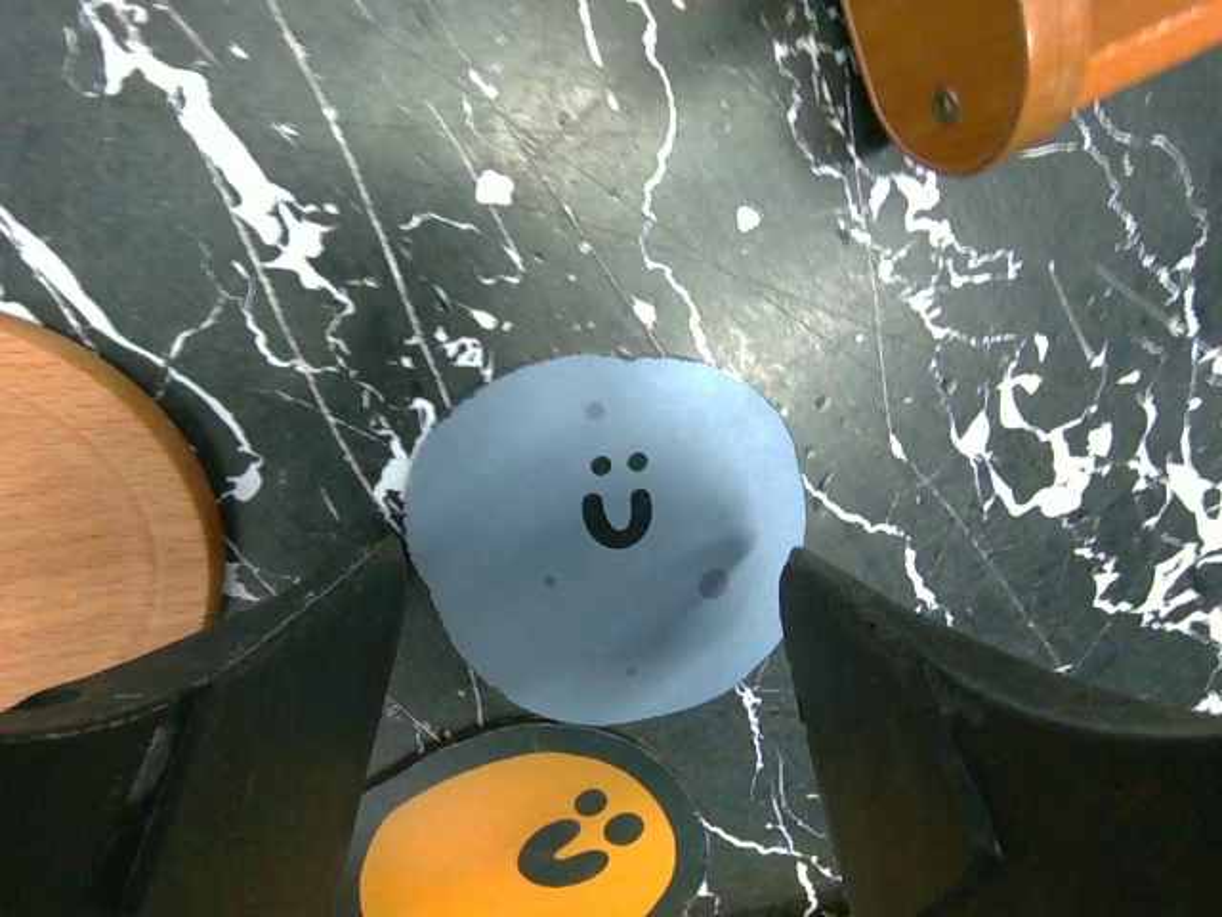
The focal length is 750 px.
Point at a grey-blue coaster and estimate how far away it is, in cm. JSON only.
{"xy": [608, 507], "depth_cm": 15.5}
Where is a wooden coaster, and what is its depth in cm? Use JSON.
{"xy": [111, 545], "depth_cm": 13.3}
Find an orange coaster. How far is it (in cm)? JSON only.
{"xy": [541, 820], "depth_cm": 17.4}
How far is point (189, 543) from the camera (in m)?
0.135
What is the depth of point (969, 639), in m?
0.095
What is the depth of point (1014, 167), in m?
0.152
